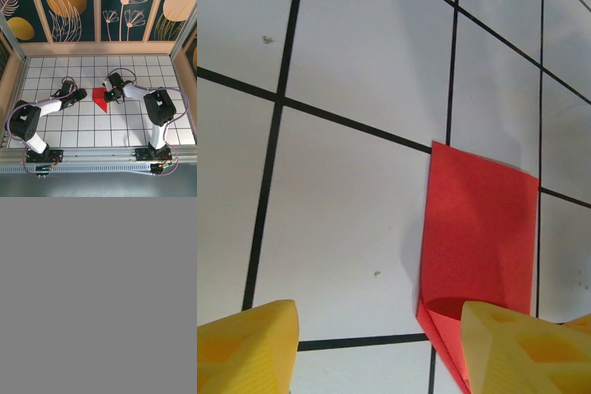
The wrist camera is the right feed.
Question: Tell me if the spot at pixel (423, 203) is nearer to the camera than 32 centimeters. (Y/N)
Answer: Y.

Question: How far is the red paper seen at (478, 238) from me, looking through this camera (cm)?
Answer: Roughly 20.1 centimeters.

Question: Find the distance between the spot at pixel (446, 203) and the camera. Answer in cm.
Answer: Roughly 18.7 centimeters.

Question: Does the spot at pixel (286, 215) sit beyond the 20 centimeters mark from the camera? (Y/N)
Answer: N.

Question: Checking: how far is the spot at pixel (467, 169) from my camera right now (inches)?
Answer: Roughly 7.9 inches.

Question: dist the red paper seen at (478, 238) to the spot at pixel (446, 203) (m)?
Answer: Roughly 0.033 meters.

